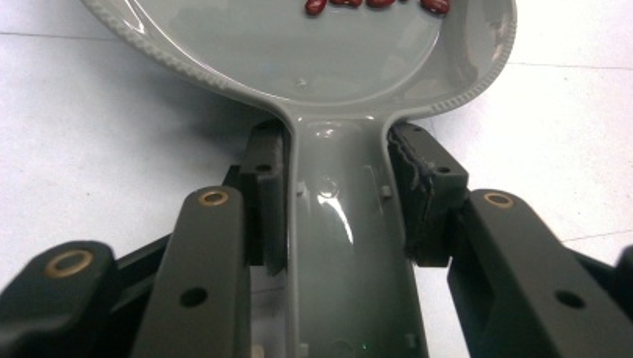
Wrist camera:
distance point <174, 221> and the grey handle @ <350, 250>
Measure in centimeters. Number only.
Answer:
5.7
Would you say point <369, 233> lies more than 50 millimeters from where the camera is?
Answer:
yes
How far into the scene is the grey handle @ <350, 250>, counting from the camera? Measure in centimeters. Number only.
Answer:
8.3
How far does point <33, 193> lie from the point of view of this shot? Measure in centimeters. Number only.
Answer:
9.7
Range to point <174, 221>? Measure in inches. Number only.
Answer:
4.1
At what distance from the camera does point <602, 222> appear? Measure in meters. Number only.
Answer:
0.152
